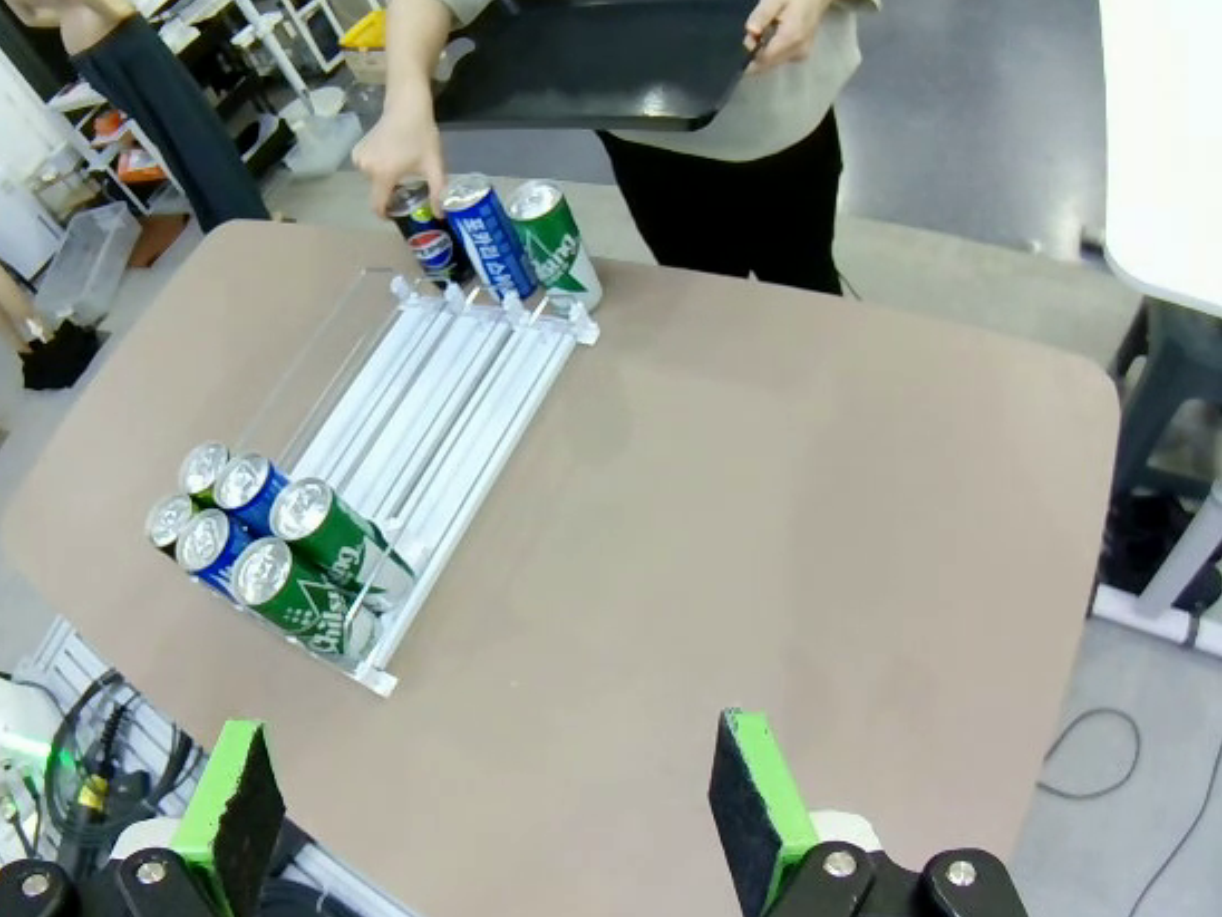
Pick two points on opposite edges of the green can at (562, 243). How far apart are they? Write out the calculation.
Physical size ~ 5.0 cm
Edges: (531, 259), (581, 235)
Size in pixels = sqrt((581 - 531)**2 + (259 - 235)**2) = 55 px
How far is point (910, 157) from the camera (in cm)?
192.5
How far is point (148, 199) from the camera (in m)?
3.281
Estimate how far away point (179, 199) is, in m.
3.179
